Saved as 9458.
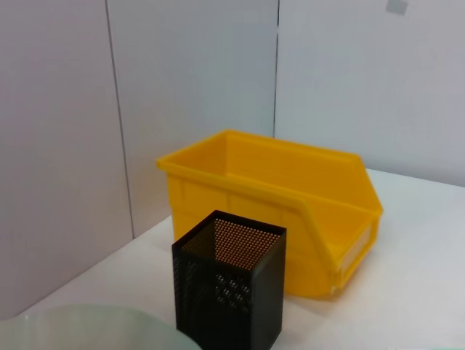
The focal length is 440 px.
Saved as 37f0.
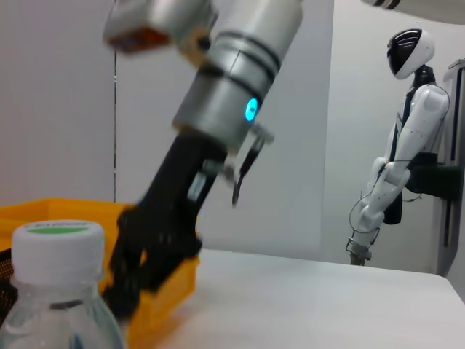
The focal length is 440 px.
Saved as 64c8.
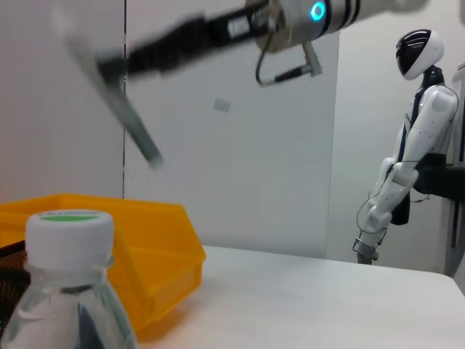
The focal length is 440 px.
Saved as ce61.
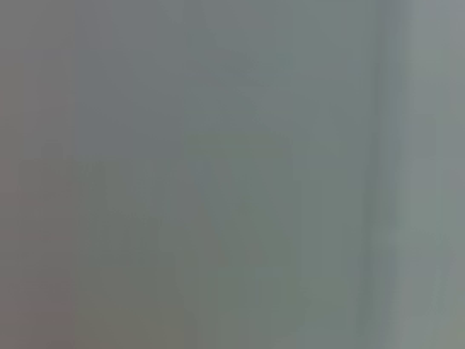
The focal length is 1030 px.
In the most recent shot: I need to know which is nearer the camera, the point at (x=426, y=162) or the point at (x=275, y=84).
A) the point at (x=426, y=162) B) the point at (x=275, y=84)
B
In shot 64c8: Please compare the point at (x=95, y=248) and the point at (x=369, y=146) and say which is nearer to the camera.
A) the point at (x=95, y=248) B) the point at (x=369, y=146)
A
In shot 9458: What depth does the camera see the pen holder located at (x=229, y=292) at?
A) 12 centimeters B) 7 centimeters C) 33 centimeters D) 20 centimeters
C
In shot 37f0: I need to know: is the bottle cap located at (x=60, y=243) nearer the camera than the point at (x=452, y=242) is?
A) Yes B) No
A
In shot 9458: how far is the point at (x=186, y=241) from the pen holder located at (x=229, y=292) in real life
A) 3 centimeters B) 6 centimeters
B
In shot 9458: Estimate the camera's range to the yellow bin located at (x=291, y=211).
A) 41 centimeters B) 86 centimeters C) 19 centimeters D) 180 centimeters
A
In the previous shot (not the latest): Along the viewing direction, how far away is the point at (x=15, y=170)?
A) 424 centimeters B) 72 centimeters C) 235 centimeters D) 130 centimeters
B
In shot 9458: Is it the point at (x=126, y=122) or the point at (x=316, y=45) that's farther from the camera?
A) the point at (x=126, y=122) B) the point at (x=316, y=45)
B
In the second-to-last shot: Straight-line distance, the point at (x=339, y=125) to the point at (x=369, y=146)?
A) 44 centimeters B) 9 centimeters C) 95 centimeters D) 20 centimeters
D
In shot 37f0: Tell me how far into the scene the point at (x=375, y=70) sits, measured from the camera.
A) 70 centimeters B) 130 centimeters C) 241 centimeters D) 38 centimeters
C
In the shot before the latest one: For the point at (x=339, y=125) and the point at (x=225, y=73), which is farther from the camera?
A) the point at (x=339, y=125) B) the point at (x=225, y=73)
A
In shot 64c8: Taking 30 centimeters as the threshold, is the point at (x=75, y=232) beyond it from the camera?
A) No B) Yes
A
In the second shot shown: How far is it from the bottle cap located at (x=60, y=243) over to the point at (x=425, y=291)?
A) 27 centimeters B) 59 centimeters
B
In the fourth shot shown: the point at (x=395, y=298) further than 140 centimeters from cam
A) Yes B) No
B
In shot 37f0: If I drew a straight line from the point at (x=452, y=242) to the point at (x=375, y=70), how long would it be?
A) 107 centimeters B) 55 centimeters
A
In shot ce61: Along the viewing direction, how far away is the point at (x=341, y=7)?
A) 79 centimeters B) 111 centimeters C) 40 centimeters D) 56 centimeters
A
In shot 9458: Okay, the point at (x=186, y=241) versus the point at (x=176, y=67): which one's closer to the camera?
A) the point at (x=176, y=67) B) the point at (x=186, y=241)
B
